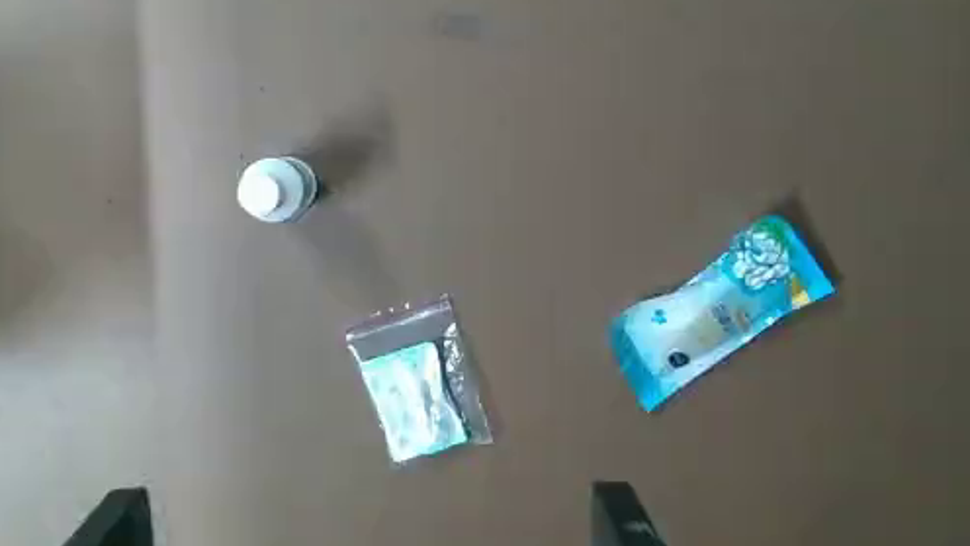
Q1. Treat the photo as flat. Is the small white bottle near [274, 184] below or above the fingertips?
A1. above

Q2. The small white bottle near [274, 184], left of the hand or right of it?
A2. left

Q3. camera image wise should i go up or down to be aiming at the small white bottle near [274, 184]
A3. up

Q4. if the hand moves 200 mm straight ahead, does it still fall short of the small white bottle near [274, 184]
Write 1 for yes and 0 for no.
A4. 1

